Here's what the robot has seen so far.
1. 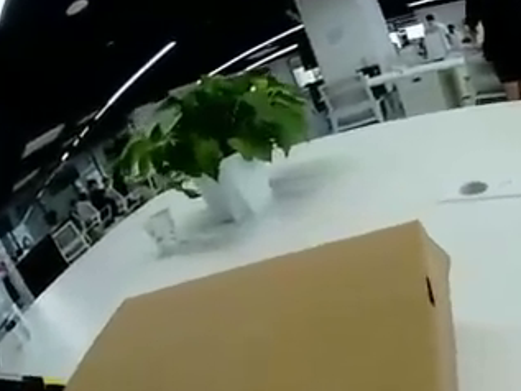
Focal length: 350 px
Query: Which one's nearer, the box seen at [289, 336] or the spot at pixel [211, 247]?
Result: The box seen at [289, 336]
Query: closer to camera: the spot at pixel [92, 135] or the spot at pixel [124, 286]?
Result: The spot at pixel [124, 286]
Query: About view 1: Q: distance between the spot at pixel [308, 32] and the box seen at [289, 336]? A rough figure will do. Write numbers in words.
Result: Five thousand nine hundred seventy-one millimetres
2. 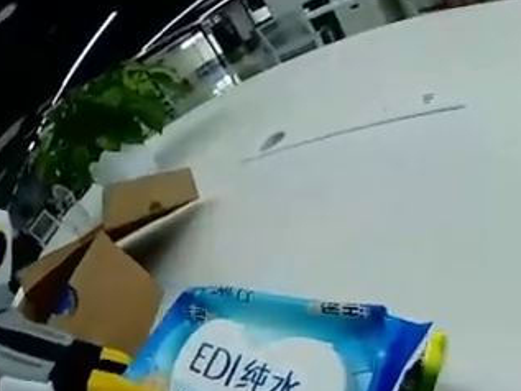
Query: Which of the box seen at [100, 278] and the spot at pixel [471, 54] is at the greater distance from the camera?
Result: The spot at pixel [471, 54]
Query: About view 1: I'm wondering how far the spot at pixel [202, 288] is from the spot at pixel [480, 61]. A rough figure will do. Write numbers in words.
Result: Three thousand fifty-eight millimetres
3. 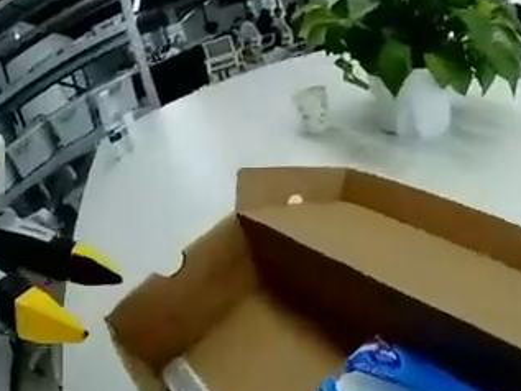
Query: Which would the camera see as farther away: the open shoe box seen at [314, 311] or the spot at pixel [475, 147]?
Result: The spot at pixel [475, 147]
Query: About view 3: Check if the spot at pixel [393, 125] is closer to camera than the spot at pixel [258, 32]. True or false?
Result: True
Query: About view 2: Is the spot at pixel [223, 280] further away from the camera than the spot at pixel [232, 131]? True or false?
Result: False
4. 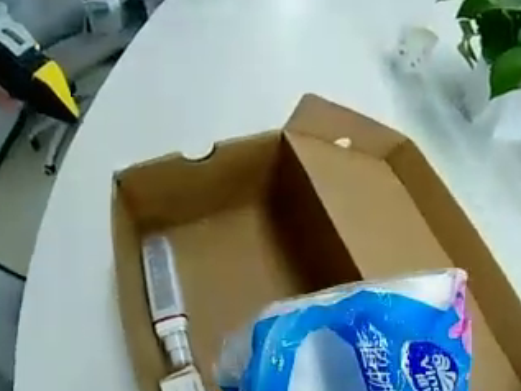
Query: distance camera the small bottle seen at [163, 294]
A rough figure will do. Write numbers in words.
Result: Two hundred sixty-six millimetres
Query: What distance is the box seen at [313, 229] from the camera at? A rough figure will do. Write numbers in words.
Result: Two hundred seventy-eight millimetres
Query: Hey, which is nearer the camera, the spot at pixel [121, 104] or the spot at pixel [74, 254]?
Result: The spot at pixel [74, 254]
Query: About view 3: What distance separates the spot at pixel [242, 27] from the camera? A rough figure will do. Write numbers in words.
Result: Five thousand two hundred thirty-nine millimetres
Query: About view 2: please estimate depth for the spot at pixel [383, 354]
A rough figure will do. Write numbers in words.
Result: One hundred six millimetres
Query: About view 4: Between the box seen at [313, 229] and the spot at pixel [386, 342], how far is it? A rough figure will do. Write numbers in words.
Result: Two hundred seven millimetres
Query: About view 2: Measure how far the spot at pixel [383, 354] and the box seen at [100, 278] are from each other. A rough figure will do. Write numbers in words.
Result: Two hundred fifty-four millimetres
